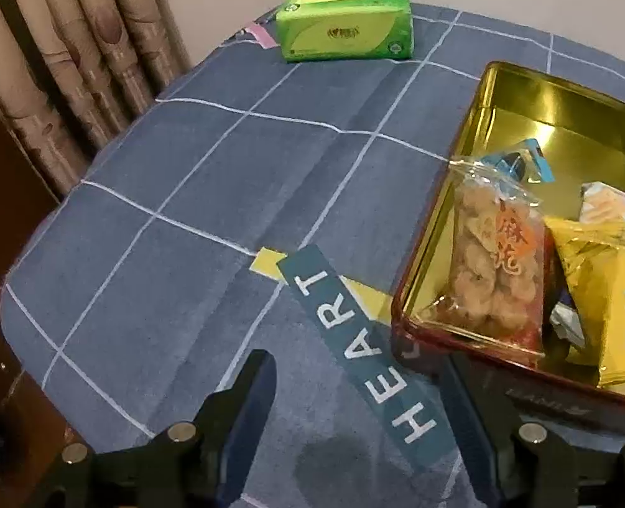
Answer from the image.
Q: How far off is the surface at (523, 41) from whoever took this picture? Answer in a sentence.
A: The camera sees the surface at (523, 41) at a depth of 34.9 centimetres.
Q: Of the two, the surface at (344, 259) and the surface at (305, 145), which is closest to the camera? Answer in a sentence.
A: Of the surface at (344, 259) and the surface at (305, 145), the camera is closer to the surface at (344, 259).
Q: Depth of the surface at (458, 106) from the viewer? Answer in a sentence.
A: Along the camera's viewing axis, the surface at (458, 106) is 28.8 centimetres out.
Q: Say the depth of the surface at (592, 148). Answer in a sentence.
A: The surface at (592, 148) has a depth from the camera of 24.4 centimetres.
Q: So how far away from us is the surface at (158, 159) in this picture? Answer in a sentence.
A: The z-distance from the camera to the surface at (158, 159) is 31.1 centimetres.
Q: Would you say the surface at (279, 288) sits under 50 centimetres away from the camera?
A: yes
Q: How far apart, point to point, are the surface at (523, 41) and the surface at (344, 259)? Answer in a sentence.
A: The distance separating the surface at (523, 41) and the surface at (344, 259) is roughly 36.3 centimetres.
